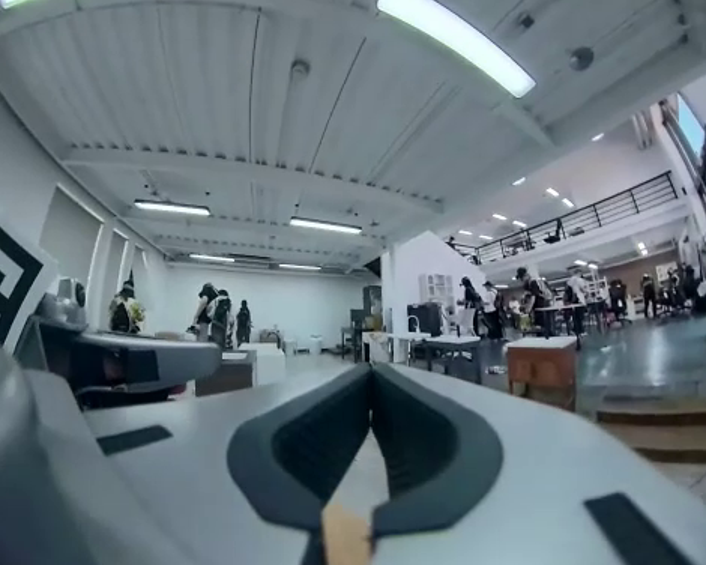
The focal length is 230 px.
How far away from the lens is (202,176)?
86.39 inches

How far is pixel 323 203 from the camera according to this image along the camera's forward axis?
11.110 ft

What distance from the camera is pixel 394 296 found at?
4.47 meters

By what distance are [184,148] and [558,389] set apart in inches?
181.46

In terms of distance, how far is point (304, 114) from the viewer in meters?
1.67

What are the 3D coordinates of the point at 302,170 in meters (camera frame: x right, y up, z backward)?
(-0.627, 1.332, -2.507)

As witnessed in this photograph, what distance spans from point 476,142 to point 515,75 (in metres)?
1.11

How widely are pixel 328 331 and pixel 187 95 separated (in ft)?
18.40

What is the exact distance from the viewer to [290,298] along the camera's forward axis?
5.93m

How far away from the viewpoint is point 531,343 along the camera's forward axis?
6.048 ft

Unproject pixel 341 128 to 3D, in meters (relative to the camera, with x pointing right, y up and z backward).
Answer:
(-0.129, 1.435, -1.837)

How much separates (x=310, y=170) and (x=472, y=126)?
6.110 feet

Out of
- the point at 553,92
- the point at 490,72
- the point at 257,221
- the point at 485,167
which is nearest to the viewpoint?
the point at 490,72

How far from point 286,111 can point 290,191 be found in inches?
56.28

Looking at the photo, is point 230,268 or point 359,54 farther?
point 230,268

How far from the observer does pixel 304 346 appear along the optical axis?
5.84 metres

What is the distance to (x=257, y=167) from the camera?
7.587 ft

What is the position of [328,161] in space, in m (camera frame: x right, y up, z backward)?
(-0.299, 1.353, -2.331)

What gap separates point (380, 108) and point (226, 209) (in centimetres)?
307.0

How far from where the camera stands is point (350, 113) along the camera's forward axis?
1653 mm

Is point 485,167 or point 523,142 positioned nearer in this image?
point 523,142

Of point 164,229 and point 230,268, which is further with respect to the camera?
point 230,268

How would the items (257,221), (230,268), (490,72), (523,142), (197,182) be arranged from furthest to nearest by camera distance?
(230,268) > (257,221) > (197,182) > (523,142) > (490,72)
